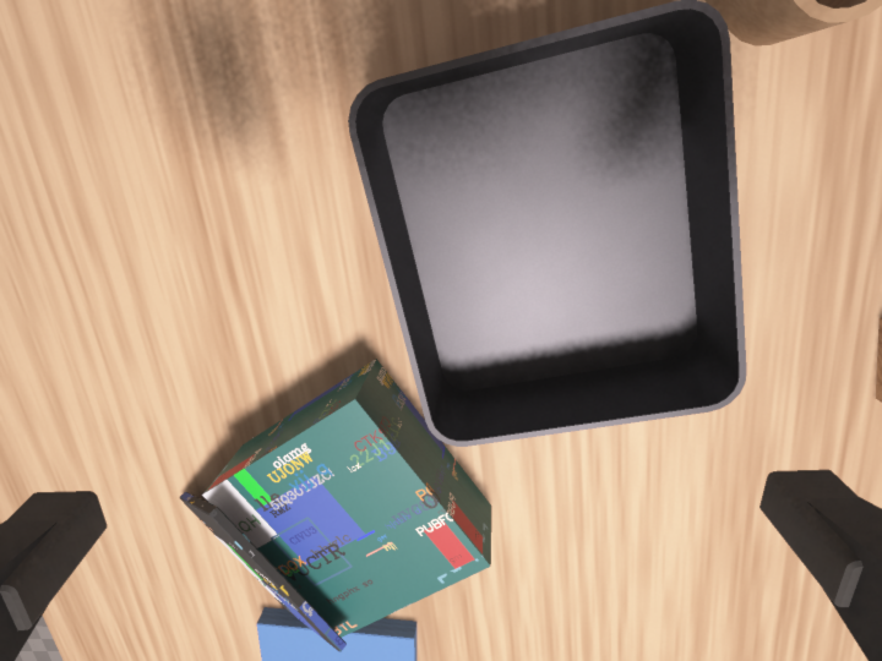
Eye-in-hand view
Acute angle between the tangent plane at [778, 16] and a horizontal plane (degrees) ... 90°
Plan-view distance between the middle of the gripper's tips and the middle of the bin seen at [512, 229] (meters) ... 0.033 metres
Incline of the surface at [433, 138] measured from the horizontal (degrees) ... 0°
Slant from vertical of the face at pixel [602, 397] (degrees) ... 0°
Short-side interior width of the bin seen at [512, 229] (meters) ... 0.102 metres
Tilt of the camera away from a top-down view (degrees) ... 21°
